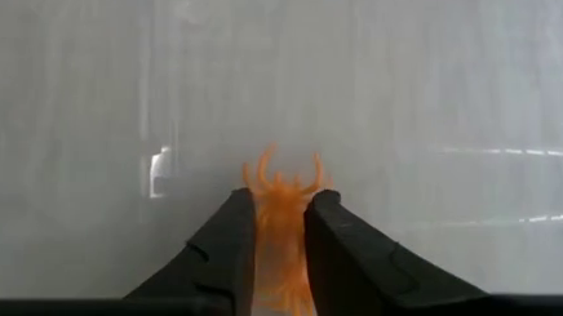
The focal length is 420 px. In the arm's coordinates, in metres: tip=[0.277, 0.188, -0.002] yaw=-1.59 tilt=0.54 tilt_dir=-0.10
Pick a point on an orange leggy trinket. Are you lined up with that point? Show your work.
Orange leggy trinket: pixel (283, 186)
Going straight down, the gripper lands at: (287, 214)
Error right in the picture ~ -0.001 m
Error up in the picture ~ 0.008 m
Picture right, in the arm's axes = (cos(yaw), sin(yaw)) = (cos(-1.59), sin(-1.59)) = (-0.019, -1.000)
Picture up, in the arm's axes = (-sin(yaw), cos(yaw)) = (1.000, -0.019)
Move = error right * picture right + error up * picture up = -0.001 * (-0.019, -1.000) + 0.008 * (1.000, -0.019) = (0.008, 0.001) m
Target = tip + move = (0.277, 0.188) + (0.008, 0.001) = (0.285, 0.189) m
Length of the move = sqrt(0.008**2 + 0.001**2) = 0.008 m
Lined up (within 0.02 m)? 0.008 < 0.02, so yes
